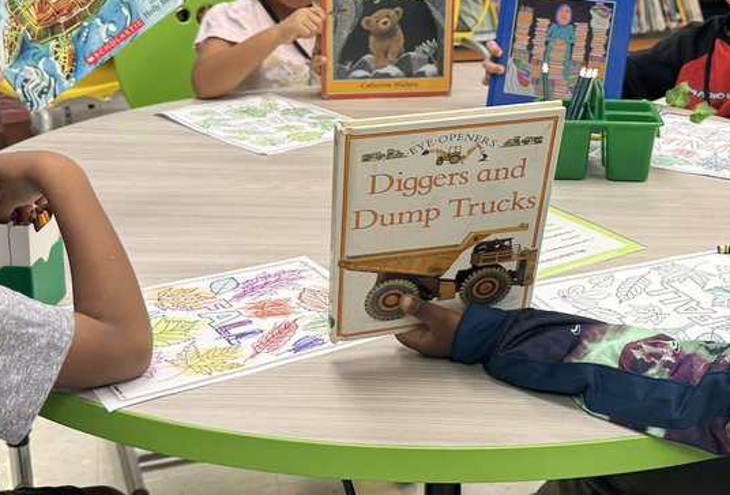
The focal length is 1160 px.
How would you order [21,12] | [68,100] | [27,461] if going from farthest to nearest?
[68,100] → [27,461] → [21,12]

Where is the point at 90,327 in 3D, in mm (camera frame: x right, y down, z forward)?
(-245, 71, 1069)

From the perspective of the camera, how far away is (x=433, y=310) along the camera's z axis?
1.11 m

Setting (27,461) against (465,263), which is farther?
(27,461)

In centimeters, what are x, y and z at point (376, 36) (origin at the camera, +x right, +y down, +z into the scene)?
(2, -38, 208)

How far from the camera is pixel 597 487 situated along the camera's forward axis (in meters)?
1.34

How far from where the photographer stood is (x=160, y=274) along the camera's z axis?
4.35 feet

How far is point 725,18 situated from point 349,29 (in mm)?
802

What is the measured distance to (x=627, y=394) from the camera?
104cm

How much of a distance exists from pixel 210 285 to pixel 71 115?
2900 mm

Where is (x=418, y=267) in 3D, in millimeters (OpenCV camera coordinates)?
(51, 19, 1085)

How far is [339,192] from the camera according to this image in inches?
39.4

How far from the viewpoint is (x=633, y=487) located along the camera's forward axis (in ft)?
4.42

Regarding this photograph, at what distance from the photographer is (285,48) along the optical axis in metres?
2.37

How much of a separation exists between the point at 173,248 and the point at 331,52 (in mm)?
784

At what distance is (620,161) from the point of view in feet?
5.32

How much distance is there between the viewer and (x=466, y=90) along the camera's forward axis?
2.19m

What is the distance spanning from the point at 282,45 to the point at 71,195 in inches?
47.7

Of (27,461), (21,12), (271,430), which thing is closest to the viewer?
(271,430)

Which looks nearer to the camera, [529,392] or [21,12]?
[529,392]

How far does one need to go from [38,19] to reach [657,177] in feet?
2.93

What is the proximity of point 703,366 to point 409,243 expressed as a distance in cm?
29
